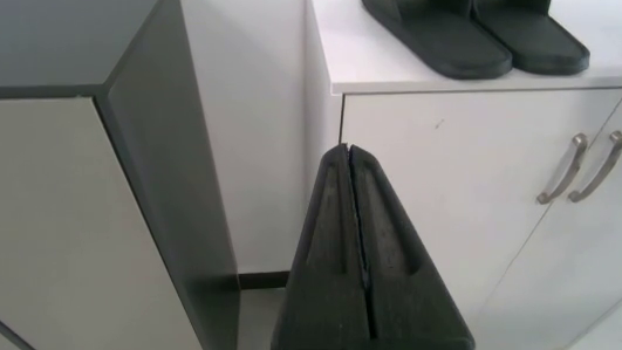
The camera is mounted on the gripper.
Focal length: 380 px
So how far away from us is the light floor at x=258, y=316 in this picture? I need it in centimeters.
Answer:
85.5
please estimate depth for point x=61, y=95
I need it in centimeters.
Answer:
33.7
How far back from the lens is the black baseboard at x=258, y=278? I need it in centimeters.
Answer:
93.0
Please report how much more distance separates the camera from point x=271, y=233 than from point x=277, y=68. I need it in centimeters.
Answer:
24.8
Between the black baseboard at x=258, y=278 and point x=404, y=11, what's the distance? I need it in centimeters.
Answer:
71.1
